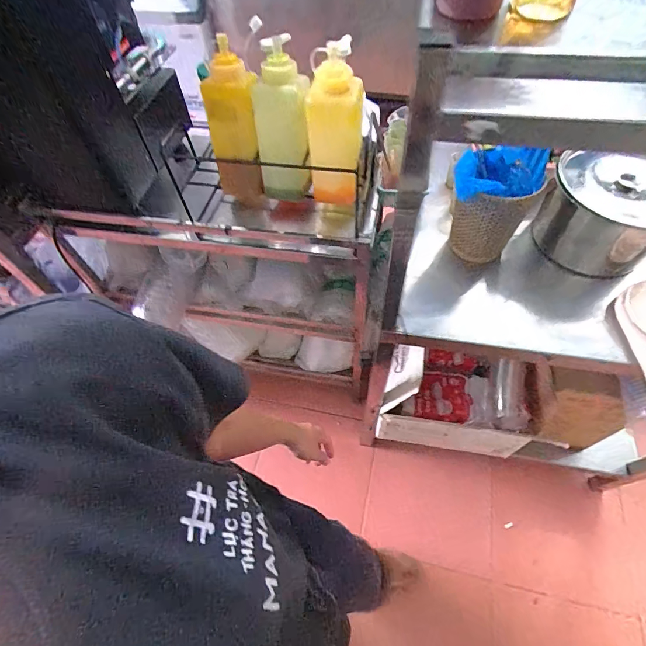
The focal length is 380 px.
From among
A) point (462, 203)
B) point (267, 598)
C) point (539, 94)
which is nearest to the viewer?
point (267, 598)

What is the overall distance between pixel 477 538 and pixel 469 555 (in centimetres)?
5.5

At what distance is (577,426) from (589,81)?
939 millimetres

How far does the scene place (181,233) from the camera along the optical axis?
2.717ft

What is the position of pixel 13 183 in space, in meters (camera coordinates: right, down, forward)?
(-0.655, -0.294, 0.803)

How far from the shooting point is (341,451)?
4.493 feet

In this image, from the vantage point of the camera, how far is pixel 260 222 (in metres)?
0.946

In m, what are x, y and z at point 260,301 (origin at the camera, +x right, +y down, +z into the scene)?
(-0.170, -0.058, 1.036)

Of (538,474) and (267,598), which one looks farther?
(538,474)

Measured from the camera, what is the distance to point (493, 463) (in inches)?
51.04

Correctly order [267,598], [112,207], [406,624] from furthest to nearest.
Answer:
[406,624], [112,207], [267,598]

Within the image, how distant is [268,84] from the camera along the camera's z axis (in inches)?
23.26

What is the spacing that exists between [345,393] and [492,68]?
1139 mm

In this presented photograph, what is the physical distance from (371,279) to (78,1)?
750 millimetres

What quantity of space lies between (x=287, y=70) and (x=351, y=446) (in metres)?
1.166

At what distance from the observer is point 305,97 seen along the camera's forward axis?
56.8cm

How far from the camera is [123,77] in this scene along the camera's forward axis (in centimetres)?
76.6

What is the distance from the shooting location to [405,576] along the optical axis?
1.149 meters

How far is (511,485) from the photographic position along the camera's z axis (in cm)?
126.8

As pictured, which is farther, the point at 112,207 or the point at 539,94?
the point at 112,207

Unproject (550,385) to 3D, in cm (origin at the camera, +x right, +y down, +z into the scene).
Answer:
(50.4, 13.8, 84.2)

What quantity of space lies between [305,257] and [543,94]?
1.729 ft

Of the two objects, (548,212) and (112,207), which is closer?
(548,212)
